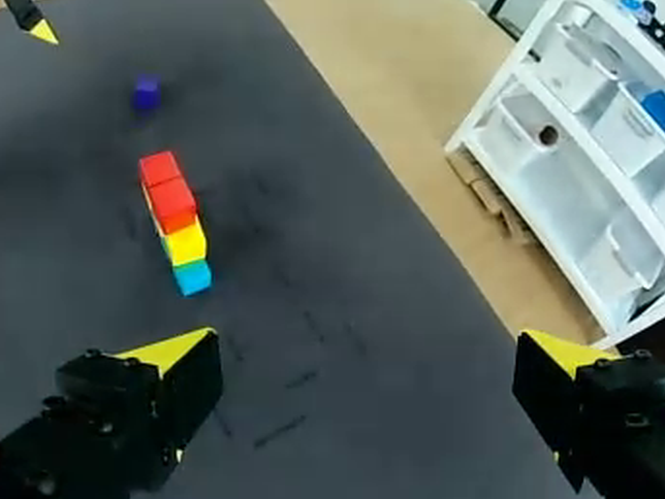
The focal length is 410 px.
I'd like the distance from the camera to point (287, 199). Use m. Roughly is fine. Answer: Close to 0.49 metres.
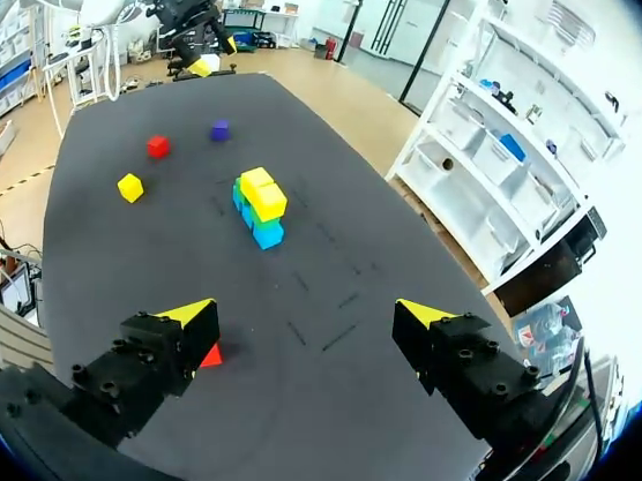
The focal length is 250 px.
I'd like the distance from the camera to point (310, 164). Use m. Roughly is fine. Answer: Close to 0.47 metres.
